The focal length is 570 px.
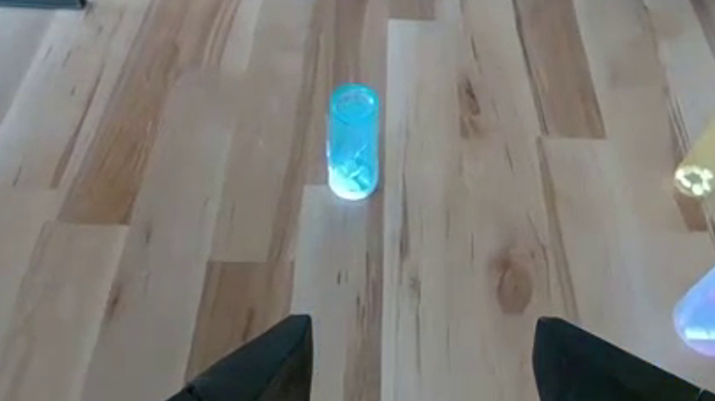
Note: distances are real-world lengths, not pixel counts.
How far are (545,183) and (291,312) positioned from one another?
6.14 inches

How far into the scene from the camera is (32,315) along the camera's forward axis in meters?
0.266

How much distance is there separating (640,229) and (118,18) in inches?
13.83

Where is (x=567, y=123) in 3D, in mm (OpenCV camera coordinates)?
(126, -46, 341)

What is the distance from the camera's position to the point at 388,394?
0.244 m

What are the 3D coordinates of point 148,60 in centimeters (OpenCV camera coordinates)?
(-13.0, -8.7, 37.1)

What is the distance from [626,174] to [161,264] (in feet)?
0.837

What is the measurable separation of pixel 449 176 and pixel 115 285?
0.592 feet

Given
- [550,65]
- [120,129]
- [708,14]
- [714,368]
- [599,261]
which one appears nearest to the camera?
[714,368]

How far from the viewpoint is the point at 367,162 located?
29.1 cm

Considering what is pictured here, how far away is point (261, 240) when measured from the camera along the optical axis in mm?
291

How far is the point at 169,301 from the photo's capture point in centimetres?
27.0

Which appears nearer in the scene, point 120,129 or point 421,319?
point 421,319

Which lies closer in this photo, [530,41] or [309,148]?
[309,148]

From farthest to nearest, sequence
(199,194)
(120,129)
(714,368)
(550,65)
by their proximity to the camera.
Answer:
(550,65) → (120,129) → (199,194) → (714,368)

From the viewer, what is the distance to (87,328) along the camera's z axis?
26.2cm

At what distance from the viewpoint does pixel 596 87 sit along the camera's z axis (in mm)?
359

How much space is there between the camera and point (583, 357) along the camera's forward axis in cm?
8.4

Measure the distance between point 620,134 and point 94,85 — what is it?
318mm

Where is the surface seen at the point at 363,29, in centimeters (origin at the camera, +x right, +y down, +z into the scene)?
(0.5, -11.4, 39.0)

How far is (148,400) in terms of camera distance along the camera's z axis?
0.242 meters

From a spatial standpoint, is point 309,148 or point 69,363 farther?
point 309,148
